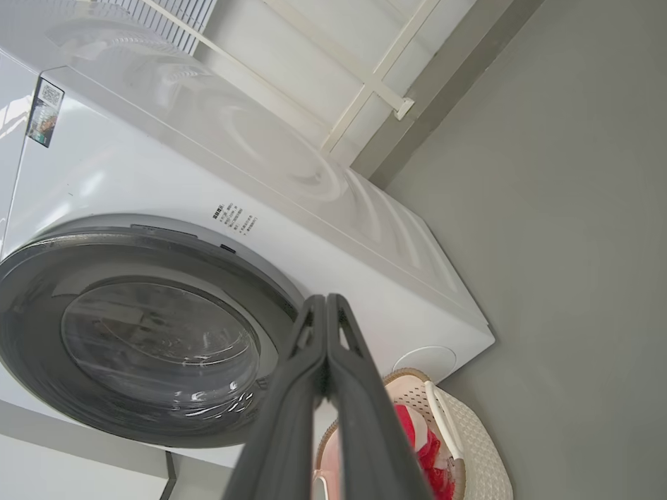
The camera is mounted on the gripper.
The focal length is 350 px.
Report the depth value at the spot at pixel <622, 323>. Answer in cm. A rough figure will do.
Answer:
about 44cm
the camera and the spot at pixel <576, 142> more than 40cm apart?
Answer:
yep
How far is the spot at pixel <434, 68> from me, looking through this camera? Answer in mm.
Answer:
about 1119mm
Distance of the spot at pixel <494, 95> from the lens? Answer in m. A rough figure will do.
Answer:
about 0.92m
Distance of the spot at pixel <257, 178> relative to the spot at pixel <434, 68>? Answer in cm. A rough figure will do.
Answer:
about 94cm
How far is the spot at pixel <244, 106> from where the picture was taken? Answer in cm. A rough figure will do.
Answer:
about 61cm
